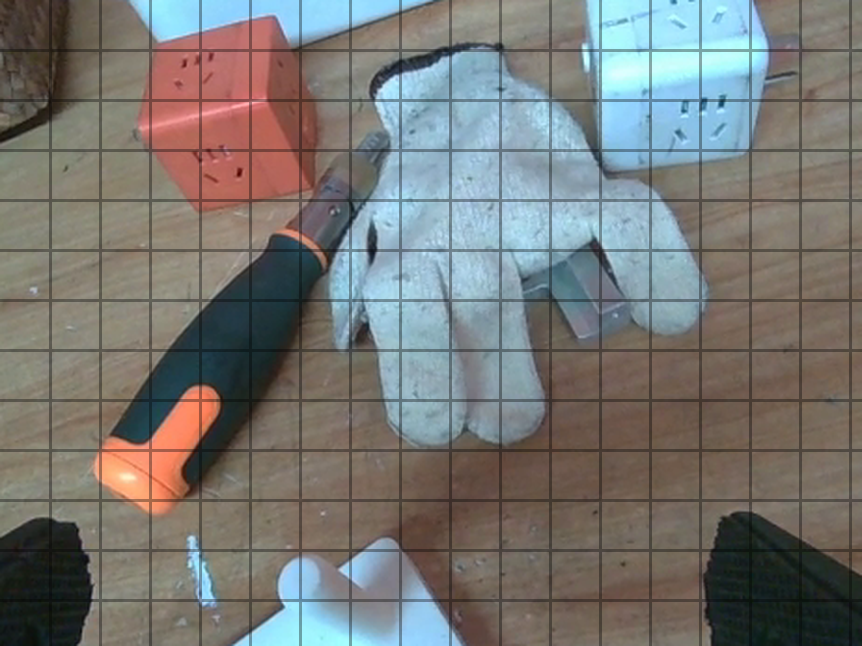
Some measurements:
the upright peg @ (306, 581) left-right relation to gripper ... left
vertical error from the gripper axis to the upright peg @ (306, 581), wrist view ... 6.0cm down
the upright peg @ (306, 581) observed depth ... 16.6cm
